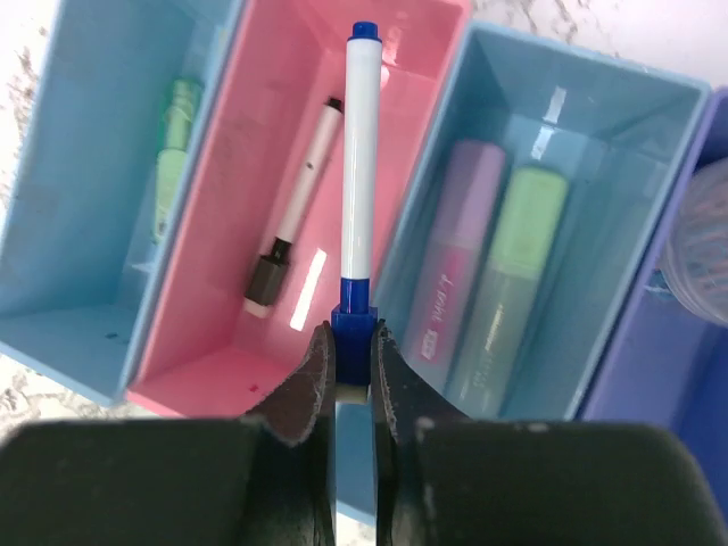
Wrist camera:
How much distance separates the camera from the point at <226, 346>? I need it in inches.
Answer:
Somewhere near 9.1 in.
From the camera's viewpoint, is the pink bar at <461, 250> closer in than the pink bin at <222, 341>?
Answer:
yes
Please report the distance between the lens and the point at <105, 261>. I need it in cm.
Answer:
About 23.3 cm from the camera.
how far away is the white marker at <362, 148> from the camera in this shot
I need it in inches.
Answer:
It's roughly 4.9 in from the lens.
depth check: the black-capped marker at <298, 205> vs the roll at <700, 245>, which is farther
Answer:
The farther one is the black-capped marker.
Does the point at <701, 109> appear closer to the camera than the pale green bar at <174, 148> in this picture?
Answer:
yes
